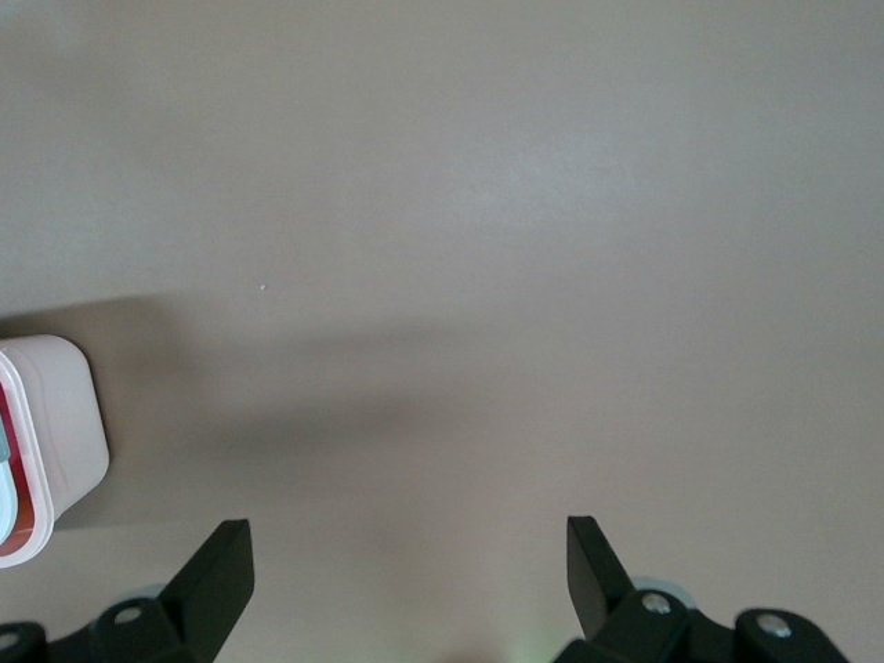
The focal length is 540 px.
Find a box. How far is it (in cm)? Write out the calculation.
Position in the image: (57, 442)
Edges: (54, 336), (54, 524)
Size in pixels = 524 - 336 = 188 px
Real size ≈ 20.6 cm
Distance = focal length × real size / size in pixels = 540 × 20.6 / 188 = 59.2 cm
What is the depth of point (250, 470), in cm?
65.1
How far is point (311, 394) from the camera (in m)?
0.632
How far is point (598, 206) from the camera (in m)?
0.585
